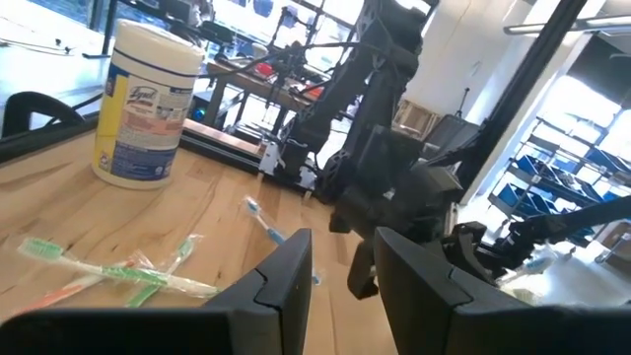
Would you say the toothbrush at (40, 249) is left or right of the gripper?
left

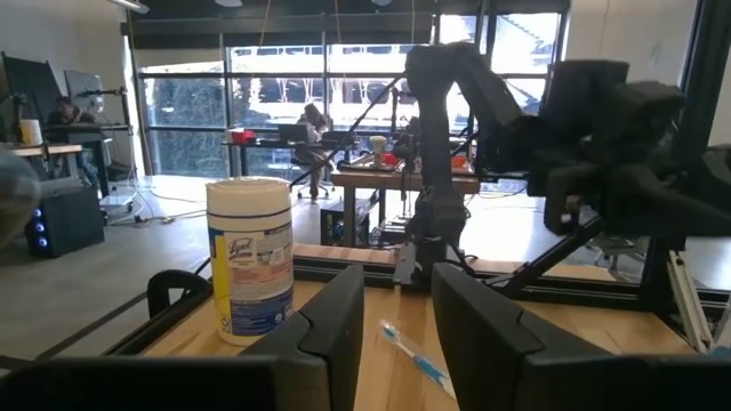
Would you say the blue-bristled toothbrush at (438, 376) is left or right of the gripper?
right

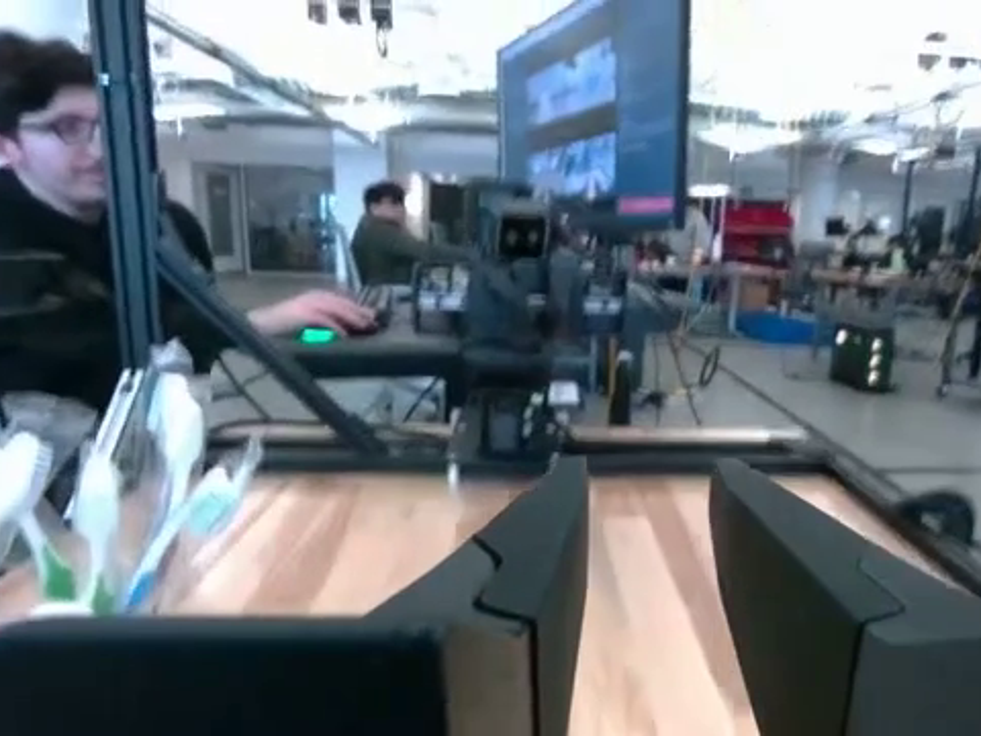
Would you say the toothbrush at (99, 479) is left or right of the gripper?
left

